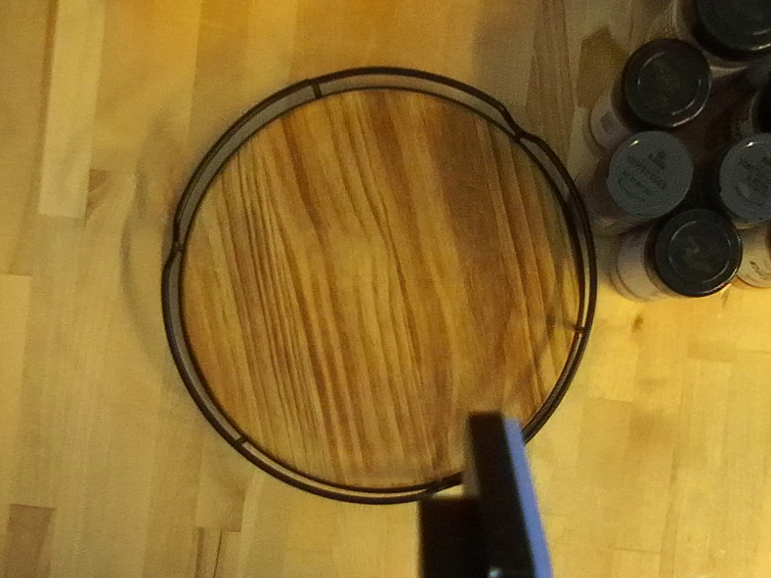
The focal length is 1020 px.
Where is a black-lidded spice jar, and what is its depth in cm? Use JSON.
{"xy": [680, 253], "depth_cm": 49.9}
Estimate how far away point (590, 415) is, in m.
0.613
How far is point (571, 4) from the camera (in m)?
0.601
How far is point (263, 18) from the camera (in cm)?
60.4
